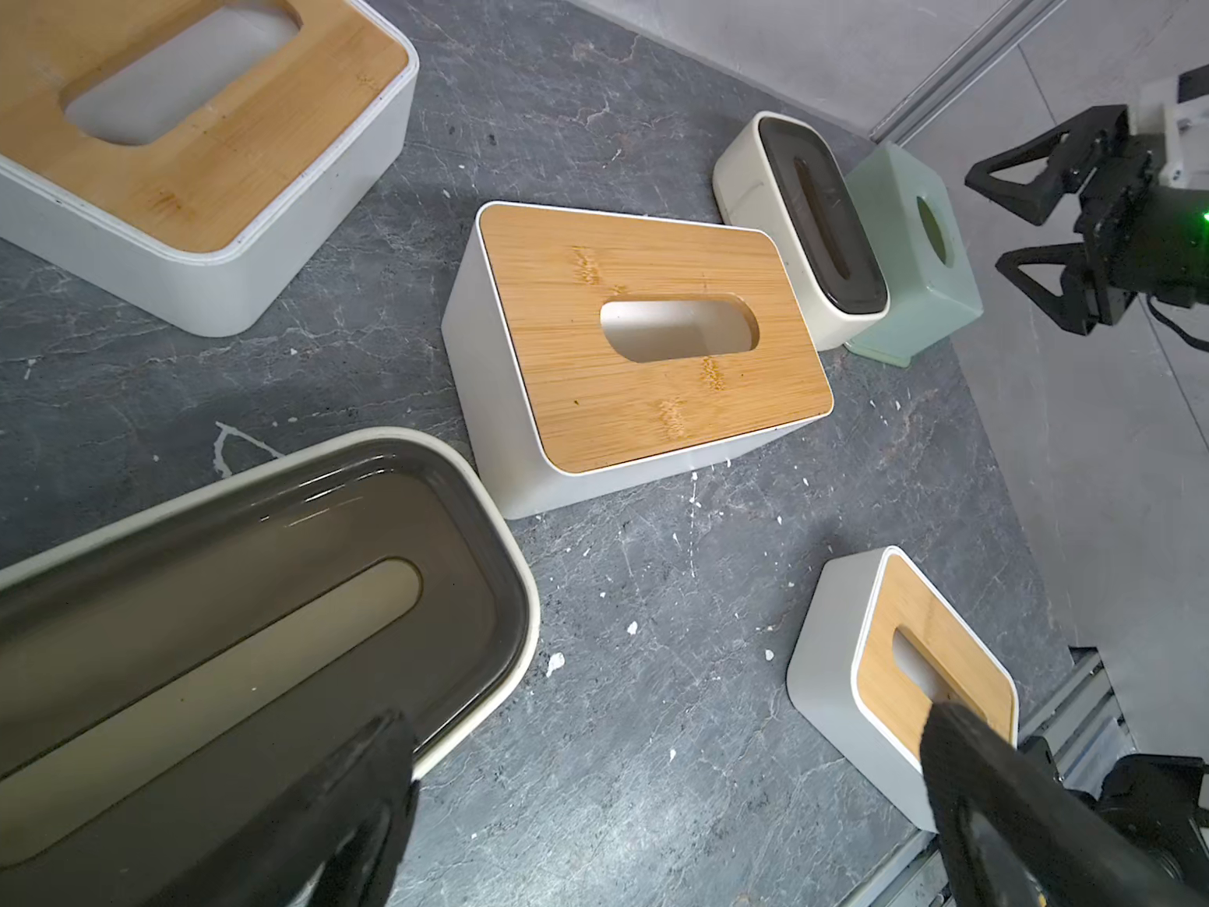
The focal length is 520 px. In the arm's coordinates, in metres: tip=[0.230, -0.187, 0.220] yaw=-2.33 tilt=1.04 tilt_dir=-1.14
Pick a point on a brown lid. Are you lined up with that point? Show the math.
Brown lid: at (209, 648)
Going straight down, the gripper lands at: (479, 734)
Gap right in the picture ≈ -0.089 m
Gap up in the picture ≈ 0.024 m
Picture right, in the arm's axes = (cos(yaw), sin(yaw)) = (cos(-2.33), sin(-2.33)) = (-0.688, -0.725)
Picture up, in the arm's axes = (-sin(yaw), cos(yaw)) = (0.725, -0.688)
Move = gap right × picture right + gap up × picture up = -0.089 × (-0.688, -0.725) + 0.024 × (0.725, -0.688) = (0.079, 0.048) m
New position = tip + move = (0.230, -0.187) + (0.079, 0.048) = (0.309, -0.139) m
Distance to move = √(0.079² + 0.048²) = 0.092 m
Lined up (within 0.02 m)? 0.092 ≥ 0.02, so no
